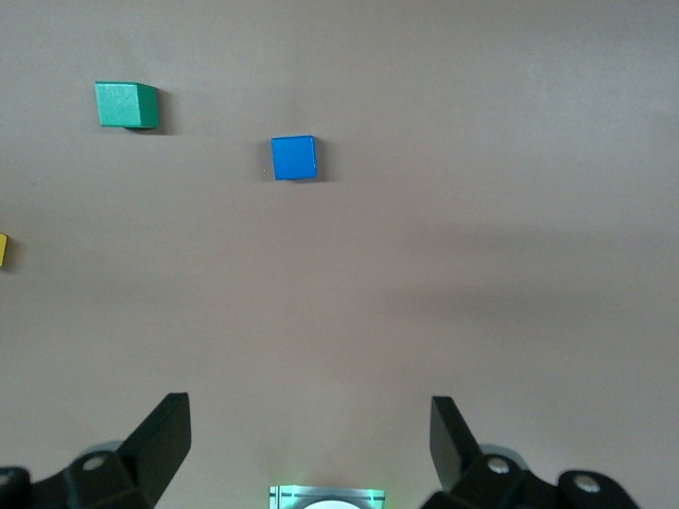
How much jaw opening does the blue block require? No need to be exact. about 53 mm
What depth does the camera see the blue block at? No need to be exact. about 490 mm
